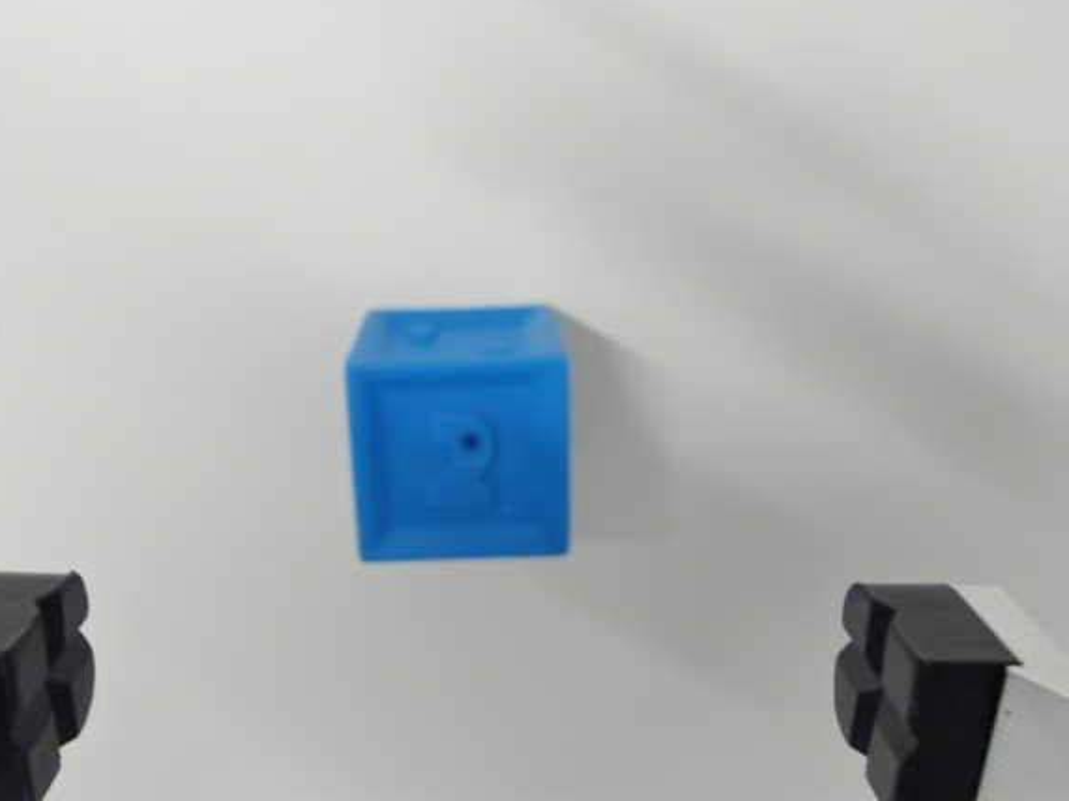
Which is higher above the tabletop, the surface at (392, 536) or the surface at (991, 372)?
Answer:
surface at (392, 536)
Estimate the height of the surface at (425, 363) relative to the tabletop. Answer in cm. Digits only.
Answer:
5.0
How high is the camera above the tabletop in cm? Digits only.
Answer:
26.6
